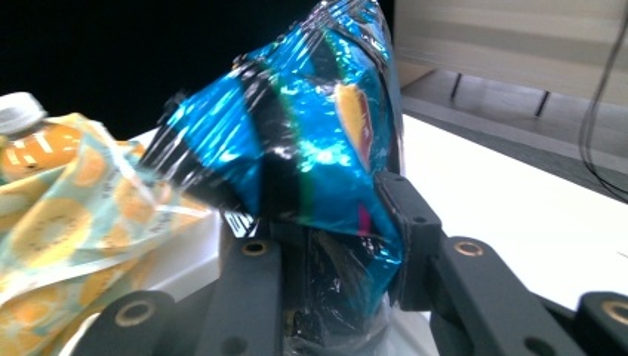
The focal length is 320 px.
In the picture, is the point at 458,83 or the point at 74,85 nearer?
the point at 74,85

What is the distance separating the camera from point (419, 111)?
1.741 metres

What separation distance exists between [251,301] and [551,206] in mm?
319

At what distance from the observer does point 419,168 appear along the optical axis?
353 mm

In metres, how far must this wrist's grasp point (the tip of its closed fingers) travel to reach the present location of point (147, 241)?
0.215

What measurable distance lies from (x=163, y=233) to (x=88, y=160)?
0.082 meters

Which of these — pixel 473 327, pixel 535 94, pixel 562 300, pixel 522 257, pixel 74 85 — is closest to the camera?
pixel 473 327

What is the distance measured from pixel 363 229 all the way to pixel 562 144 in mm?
1613

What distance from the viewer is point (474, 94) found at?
175.8 centimetres

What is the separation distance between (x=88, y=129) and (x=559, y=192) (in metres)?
0.423

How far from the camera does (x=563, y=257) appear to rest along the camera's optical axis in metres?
0.237

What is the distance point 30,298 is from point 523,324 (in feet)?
0.928

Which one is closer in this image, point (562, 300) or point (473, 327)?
point (473, 327)

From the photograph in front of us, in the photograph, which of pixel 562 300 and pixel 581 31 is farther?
pixel 581 31

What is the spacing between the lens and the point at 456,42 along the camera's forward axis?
139.7 centimetres

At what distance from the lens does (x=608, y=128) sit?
120.0cm

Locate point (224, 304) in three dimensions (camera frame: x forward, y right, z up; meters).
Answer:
(0.057, -0.016, -0.022)

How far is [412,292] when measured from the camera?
79 mm

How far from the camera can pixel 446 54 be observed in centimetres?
146.9

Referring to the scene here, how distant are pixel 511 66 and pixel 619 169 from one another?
0.536 meters

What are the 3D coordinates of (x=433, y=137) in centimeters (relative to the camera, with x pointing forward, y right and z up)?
(40.3, 15.0, 5.0)

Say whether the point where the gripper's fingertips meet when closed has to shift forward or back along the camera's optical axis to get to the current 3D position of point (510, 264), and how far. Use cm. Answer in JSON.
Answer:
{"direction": "forward", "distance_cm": 12.8}

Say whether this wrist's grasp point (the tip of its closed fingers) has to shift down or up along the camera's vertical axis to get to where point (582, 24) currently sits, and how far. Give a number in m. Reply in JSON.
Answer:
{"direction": "up", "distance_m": 0.496}

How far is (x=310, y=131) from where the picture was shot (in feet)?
0.231

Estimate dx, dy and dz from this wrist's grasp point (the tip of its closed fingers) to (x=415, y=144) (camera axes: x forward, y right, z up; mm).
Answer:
(283, 117, 47)

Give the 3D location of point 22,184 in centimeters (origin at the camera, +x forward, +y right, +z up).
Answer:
(22.7, -20.6, -0.5)

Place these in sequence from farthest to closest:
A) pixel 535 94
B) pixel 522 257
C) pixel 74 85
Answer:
pixel 535 94, pixel 74 85, pixel 522 257
